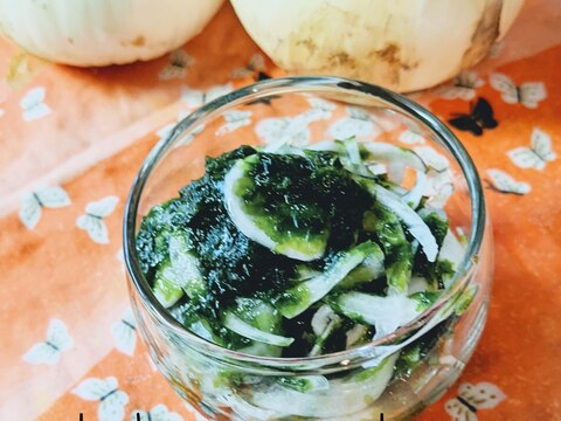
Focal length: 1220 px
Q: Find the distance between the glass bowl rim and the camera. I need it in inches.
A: 12.0
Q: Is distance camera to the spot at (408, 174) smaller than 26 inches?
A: yes
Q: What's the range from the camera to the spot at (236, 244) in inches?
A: 10.4
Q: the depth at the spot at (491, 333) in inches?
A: 11.6
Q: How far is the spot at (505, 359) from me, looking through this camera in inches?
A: 11.5
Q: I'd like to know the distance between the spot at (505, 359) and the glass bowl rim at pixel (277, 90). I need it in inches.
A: 3.4
